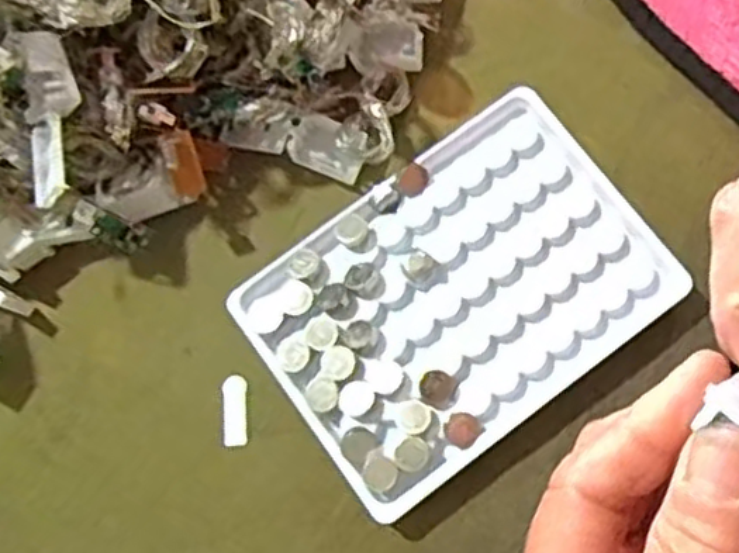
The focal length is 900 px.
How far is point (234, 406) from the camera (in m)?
0.304
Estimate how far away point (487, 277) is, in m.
0.300
